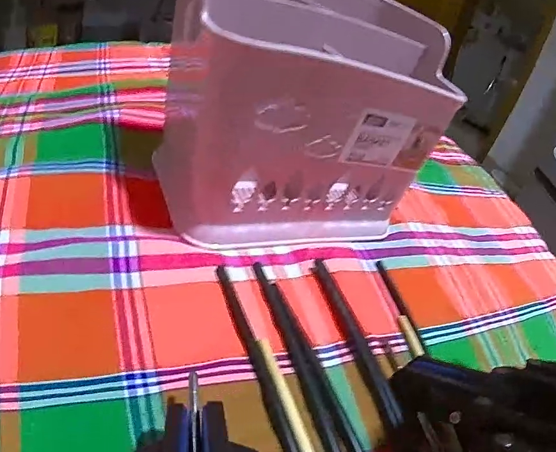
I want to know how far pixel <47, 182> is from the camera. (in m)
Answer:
0.196 m.
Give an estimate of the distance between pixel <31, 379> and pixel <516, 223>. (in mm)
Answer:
425 mm.
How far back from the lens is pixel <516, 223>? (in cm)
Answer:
35.9 cm.
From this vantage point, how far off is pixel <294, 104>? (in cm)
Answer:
16.3 cm.
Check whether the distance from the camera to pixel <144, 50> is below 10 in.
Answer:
Nope.
